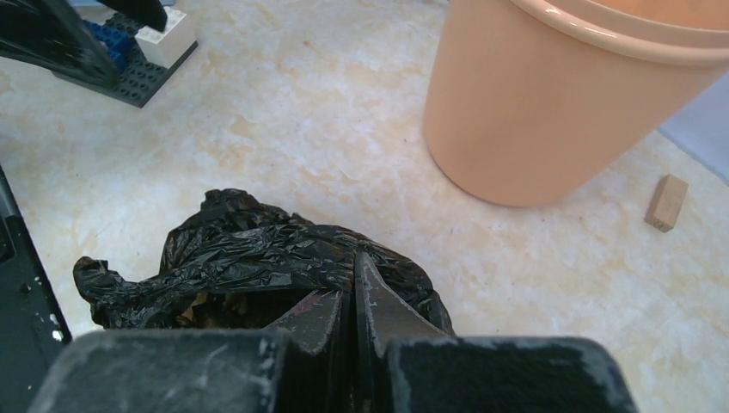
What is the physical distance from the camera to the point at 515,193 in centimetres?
38.9

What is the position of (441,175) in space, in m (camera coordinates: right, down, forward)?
(0.091, -0.040, 0.445)

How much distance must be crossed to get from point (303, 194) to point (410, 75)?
0.239 meters

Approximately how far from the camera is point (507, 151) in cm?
33.9

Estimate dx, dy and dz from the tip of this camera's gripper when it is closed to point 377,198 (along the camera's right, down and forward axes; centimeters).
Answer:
(1.9, -3.3, 27.5)

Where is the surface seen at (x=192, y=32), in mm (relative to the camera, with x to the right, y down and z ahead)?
(-231, -238, 495)

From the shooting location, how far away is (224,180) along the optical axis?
42.1 cm

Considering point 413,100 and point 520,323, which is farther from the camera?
point 413,100

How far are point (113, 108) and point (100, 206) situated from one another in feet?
0.452

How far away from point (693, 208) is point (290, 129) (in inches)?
19.92

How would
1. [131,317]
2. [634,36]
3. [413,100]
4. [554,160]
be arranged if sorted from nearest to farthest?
[131,317]
[634,36]
[554,160]
[413,100]

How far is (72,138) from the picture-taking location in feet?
1.407

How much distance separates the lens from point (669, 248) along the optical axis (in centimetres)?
42.3

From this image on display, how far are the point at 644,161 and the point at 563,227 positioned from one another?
0.555 ft

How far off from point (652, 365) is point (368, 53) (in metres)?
0.498

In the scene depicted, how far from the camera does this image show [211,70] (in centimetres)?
49.5

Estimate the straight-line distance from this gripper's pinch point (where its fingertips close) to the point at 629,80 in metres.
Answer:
0.221

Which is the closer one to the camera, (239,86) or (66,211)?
(66,211)

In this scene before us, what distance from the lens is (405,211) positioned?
41.9 centimetres

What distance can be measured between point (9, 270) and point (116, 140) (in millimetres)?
168

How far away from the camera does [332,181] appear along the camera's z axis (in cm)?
42.9

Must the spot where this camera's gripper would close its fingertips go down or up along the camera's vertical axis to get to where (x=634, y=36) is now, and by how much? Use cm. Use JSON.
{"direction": "up", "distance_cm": 12.0}

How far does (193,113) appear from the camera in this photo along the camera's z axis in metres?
0.460

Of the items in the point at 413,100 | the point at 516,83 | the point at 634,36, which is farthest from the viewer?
the point at 413,100

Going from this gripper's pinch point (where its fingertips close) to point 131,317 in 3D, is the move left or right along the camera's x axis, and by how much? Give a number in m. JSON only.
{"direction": "left", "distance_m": 0.095}

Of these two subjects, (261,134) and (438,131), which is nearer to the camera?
(438,131)

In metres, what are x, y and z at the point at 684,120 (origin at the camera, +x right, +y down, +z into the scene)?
(0.438, -0.121, 0.502)
